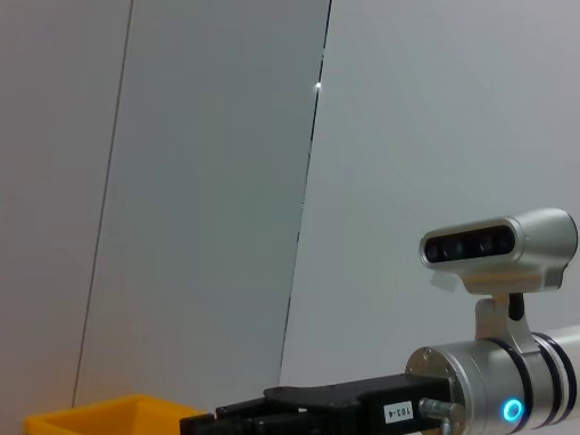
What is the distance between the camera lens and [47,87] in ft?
1.638

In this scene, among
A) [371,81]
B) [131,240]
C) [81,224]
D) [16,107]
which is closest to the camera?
[16,107]

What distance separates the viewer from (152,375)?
26.05 inches

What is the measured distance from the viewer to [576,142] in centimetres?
83.1

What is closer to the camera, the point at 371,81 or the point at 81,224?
the point at 81,224

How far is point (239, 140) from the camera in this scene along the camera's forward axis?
764 mm

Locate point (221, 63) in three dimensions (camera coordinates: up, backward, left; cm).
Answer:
(15.8, -71.1, 7.1)

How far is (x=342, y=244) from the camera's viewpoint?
92.0 cm

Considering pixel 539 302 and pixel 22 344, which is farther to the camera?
pixel 539 302

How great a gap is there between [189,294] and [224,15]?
0.286 m

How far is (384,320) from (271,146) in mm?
268

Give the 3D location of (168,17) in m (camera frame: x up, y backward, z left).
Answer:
(0.179, -0.622, 0.109)

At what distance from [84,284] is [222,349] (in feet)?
0.856

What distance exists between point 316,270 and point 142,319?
341 mm

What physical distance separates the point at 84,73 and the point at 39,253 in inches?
5.60

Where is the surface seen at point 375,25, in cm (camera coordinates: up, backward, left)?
(25.4, -92.9, -11.3)

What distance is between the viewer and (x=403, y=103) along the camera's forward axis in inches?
35.75

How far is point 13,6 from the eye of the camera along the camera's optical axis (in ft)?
1.527

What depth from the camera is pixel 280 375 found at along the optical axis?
3.067 ft

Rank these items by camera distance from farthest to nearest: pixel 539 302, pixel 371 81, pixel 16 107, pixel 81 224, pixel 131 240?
pixel 371 81 > pixel 539 302 > pixel 131 240 > pixel 81 224 > pixel 16 107

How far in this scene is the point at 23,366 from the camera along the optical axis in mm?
507

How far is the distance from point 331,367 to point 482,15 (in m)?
0.486

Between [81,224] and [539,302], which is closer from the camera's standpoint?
[81,224]
